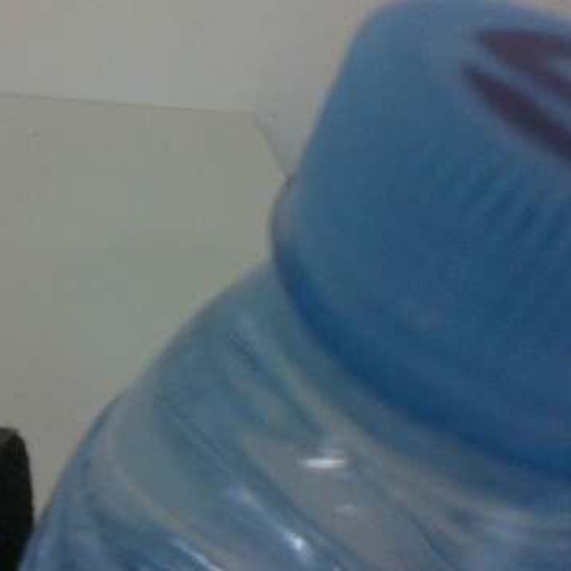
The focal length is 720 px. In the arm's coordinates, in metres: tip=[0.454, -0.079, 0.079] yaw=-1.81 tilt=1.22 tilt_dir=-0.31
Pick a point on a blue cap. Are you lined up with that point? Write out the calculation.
Blue cap: at (506, 238)
Where the gripper would land, going straight down: below the picture
Offset right in the picture ≈ 0.132 m
Offset up in the picture ≈ 0.169 m
Picture right, in the arm's axes = (cos(yaw), sin(yaw)) = (cos(-1.81), sin(-1.81)) = (-0.237, -0.972)
Picture up, in the arm's axes = (-sin(yaw), cos(yaw)) = (0.972, -0.237)
Move = offset right × picture right + offset up × picture up = 0.132 × (-0.237, -0.972) + 0.169 × (0.972, -0.237) = (0.133, -0.168) m
New position = tip + move = (0.454, -0.079) + (0.133, -0.168) = (0.587, -0.247) m
Distance to move = √(0.133² + (-0.168)²) = 0.214 m
Lined up (within 0.02 m)? 0.214 ≥ 0.02, so no
